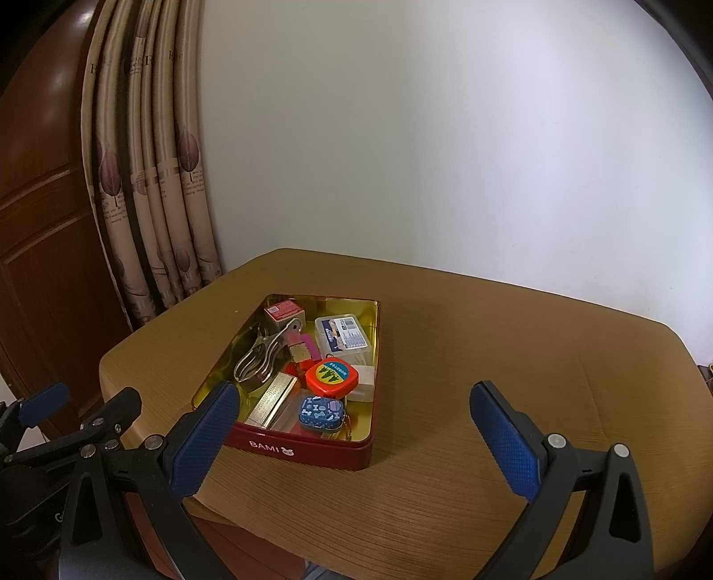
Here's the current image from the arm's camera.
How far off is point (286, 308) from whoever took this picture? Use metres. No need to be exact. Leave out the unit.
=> 0.38
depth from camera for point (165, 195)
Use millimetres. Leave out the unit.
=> 670
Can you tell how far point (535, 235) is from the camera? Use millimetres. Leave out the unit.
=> 472
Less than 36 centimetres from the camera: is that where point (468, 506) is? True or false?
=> true
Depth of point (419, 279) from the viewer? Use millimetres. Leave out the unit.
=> 566
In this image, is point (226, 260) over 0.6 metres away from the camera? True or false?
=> true
